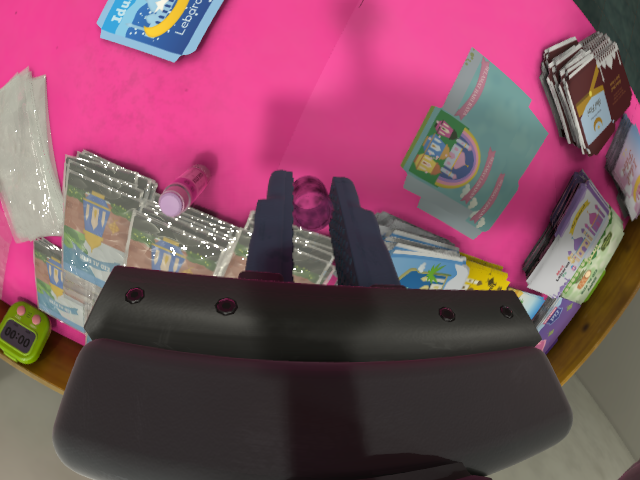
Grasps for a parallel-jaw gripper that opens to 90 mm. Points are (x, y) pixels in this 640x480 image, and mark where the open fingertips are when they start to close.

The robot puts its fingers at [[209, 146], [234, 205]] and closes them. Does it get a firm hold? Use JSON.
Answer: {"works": false, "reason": "misses"}

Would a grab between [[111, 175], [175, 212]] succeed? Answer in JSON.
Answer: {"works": false, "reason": "slips"}

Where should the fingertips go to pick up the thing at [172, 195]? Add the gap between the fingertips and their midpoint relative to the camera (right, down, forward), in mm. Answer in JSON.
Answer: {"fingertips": [[166, 166], [206, 210]], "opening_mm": 42, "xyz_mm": [-90, -35, 188]}

